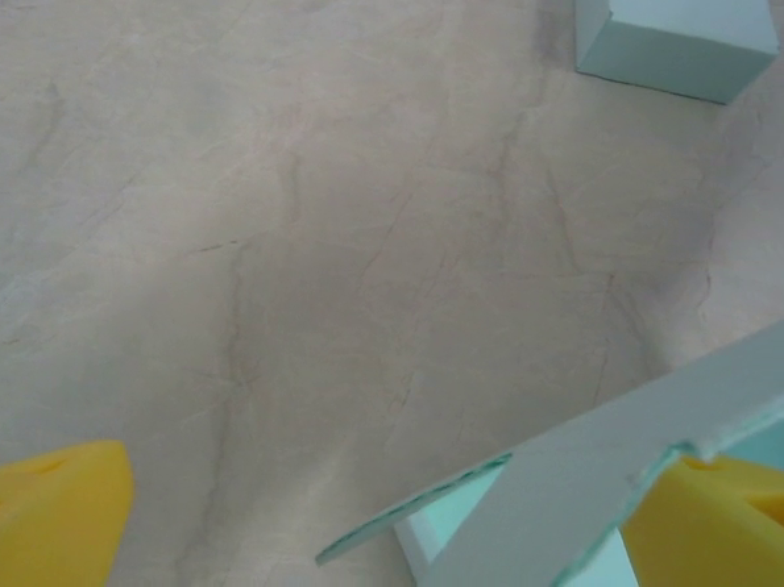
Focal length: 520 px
To grasp the paper box located at 679,24, the jaws have to slide right.
Along the gripper's pointing direction, the paper box located at 679,24 lies ahead of the fingertips by 26.2cm.
In end-effector coordinates, the vertical delta from the gripper's pointing axis to the paper box located at 679,24 is 7.2cm up.
